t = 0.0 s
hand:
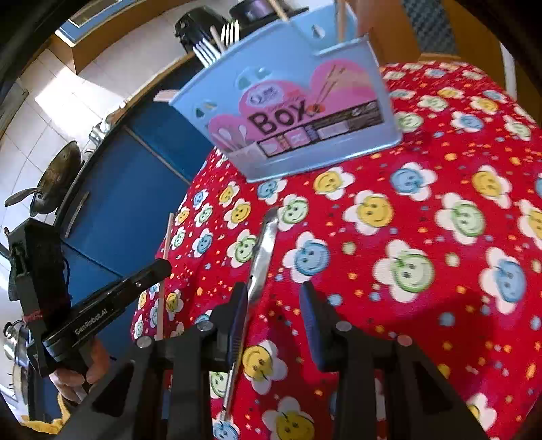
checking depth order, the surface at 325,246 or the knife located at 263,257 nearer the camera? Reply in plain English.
The surface at 325,246 is in front.

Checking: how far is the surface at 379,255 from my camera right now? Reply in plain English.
I'd say 0.124 metres.

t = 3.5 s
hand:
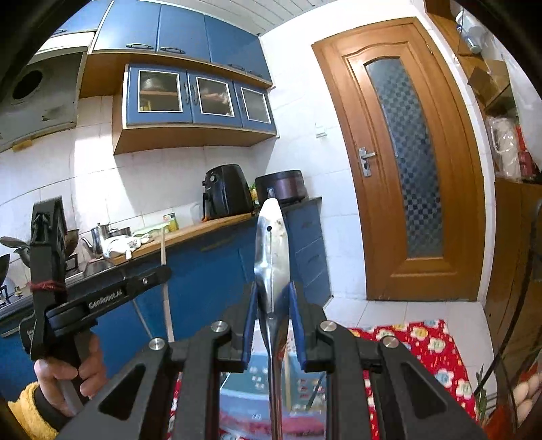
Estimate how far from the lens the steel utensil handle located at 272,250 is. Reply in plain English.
0.131 metres or so.

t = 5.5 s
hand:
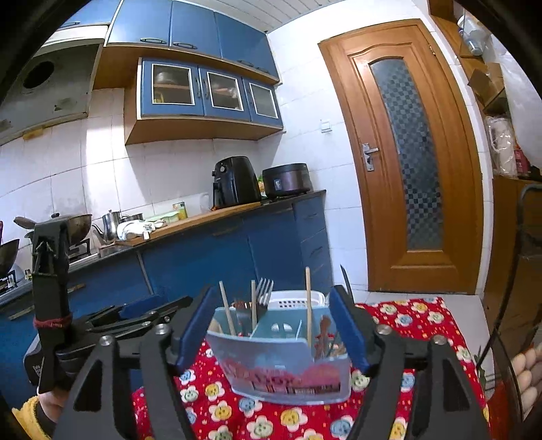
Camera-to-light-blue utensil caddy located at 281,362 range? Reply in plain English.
About 0.210 metres.

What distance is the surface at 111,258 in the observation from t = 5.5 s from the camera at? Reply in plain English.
0.482 metres, roughly.

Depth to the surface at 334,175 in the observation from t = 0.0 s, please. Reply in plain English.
It's roughly 0.182 metres from the lens.

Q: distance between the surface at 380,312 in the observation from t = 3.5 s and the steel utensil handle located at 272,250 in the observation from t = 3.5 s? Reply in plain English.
I'd say 1.391 metres.

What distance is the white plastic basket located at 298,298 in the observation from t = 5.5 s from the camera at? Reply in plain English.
It's about 0.416 metres away.

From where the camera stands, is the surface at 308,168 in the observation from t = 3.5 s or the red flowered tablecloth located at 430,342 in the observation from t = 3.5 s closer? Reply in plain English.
The red flowered tablecloth located at 430,342 in the observation from t = 3.5 s is closest.

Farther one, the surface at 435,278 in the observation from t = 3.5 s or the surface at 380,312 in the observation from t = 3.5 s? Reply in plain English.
That's the surface at 380,312 in the observation from t = 3.5 s.

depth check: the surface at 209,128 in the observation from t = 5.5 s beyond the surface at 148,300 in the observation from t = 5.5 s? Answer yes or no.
yes

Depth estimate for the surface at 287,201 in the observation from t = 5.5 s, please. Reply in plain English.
1.130 metres, roughly.

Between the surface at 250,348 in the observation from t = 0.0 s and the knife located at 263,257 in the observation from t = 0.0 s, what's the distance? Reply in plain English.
Approximately 0.077 metres.

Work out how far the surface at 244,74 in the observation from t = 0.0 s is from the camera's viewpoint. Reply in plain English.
It's about 0.125 metres away.

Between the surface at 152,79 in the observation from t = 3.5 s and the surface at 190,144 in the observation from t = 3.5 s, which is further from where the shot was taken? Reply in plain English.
I think the surface at 190,144 in the observation from t = 3.5 s.

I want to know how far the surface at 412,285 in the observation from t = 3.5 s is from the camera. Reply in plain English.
The camera is 1.123 metres from the surface at 412,285 in the observation from t = 3.5 s.

